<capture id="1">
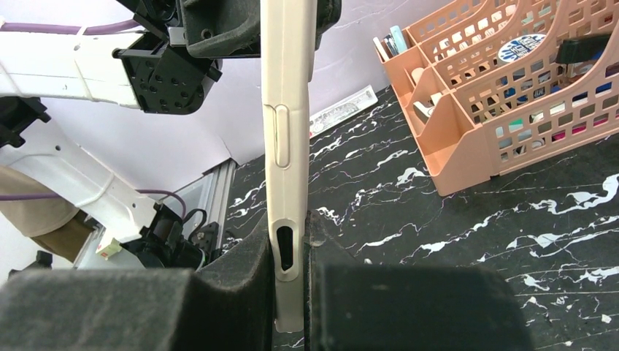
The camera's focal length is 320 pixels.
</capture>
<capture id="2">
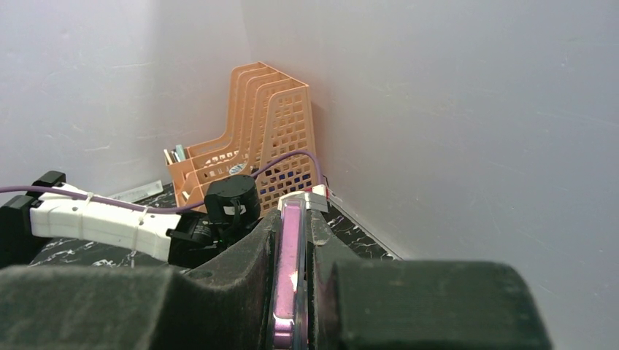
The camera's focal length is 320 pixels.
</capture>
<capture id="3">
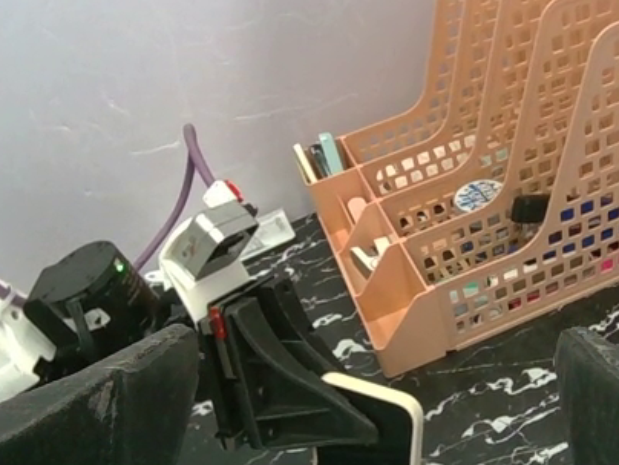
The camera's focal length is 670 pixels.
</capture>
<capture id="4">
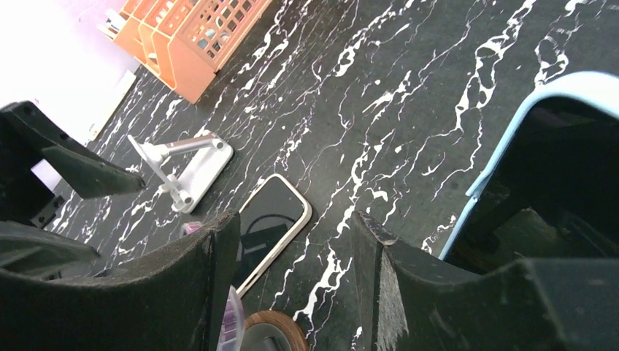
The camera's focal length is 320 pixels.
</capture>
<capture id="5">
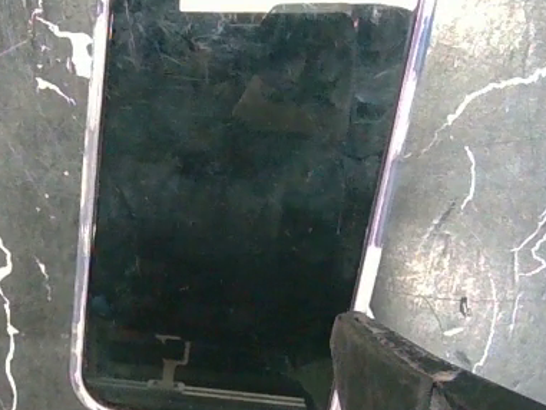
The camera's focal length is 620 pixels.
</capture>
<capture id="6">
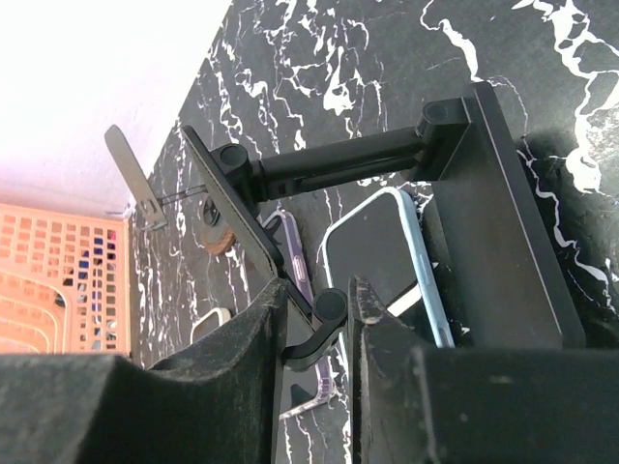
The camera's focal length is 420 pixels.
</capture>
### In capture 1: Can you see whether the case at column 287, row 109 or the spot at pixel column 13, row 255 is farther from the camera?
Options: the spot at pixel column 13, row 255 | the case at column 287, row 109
the spot at pixel column 13, row 255

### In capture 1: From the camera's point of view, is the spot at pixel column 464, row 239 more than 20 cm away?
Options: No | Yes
Yes

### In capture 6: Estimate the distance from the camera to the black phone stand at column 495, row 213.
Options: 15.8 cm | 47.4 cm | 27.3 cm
15.8 cm

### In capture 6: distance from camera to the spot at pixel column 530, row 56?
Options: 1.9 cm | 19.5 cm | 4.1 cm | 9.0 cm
19.5 cm

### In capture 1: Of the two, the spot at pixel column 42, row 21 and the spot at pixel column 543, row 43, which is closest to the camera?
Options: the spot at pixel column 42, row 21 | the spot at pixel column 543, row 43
the spot at pixel column 543, row 43

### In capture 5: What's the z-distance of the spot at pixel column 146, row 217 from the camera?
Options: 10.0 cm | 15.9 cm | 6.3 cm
15.9 cm

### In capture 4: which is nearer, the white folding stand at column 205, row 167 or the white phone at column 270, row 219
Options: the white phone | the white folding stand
the white phone

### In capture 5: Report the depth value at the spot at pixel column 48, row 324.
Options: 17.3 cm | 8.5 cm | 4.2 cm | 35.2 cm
17.3 cm

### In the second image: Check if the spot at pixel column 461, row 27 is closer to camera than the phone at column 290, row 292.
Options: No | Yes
No

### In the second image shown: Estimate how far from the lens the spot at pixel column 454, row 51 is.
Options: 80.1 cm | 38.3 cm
38.3 cm

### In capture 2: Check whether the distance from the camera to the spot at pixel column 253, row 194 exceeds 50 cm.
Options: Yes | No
No

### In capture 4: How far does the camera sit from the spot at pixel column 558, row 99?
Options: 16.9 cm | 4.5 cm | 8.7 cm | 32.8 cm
8.7 cm

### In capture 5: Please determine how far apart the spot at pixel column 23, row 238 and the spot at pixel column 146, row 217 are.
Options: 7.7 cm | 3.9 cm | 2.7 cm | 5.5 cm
3.9 cm

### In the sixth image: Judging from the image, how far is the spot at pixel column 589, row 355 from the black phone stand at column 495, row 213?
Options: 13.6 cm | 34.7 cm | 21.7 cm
13.6 cm

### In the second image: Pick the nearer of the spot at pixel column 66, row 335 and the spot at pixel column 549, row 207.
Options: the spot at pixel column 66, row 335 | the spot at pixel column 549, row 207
the spot at pixel column 66, row 335

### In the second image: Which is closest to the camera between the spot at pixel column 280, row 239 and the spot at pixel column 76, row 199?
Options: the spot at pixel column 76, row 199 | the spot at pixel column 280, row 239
the spot at pixel column 280, row 239

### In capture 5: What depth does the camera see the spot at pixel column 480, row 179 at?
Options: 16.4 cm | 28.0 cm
16.4 cm

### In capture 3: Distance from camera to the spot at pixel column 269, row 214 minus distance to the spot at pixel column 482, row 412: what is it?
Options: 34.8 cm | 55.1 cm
34.8 cm

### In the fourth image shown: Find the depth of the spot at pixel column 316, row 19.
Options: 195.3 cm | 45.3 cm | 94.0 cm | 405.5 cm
45.3 cm

